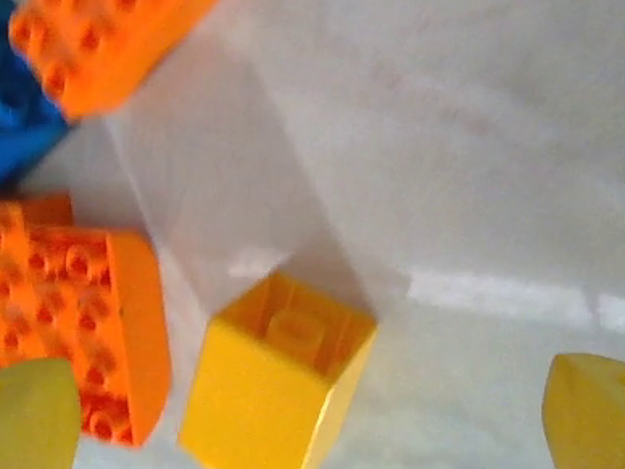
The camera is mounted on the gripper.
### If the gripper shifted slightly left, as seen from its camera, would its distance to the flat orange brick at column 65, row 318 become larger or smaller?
Smaller.

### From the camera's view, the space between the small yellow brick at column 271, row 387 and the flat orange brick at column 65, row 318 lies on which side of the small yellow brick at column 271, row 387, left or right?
Left.

